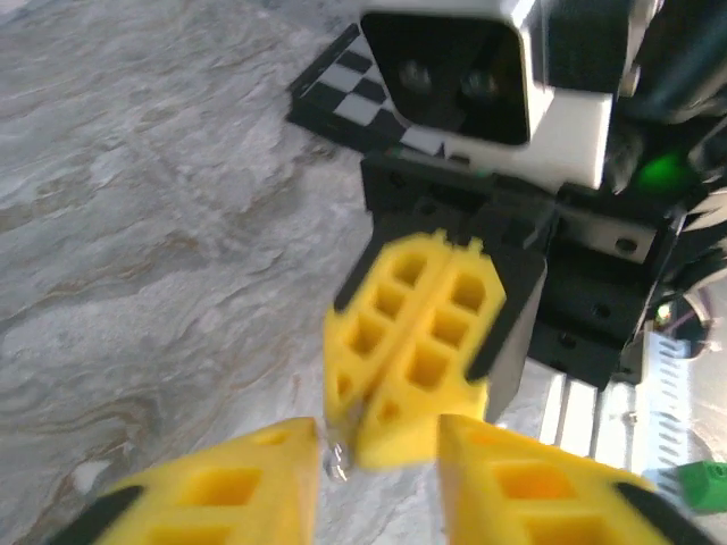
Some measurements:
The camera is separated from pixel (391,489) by 0.320 meters.
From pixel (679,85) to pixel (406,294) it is 0.113 meters.
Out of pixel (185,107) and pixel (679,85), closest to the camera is pixel (679,85).
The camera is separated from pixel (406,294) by 0.109 meters.
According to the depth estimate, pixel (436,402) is 0.096 meters from the camera.
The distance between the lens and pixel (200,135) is 0.481 meters.
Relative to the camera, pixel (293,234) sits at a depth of 0.431 meters.
